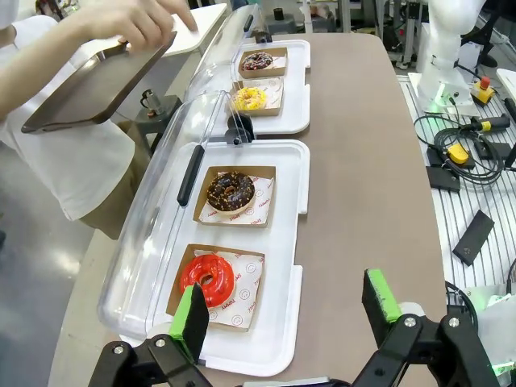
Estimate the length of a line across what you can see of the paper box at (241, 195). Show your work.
True span ≈ 14.3 cm
Endpoints: (199, 194), (273, 197)
Span in pixels = √((273 − 199)² + (197 − 194)²) = 74 px
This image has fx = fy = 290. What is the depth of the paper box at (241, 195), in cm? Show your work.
Depth = focal length × true span / span in pixels = 290 × 14.3 / 74 = 56.0 cm
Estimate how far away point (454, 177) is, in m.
0.731
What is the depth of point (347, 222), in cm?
53.0
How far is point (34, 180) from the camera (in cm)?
183.2
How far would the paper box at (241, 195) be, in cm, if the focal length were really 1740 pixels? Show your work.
Depth = focal length × true span / span in pixels = 1740 × 14.3 / 74 = 336.2 cm
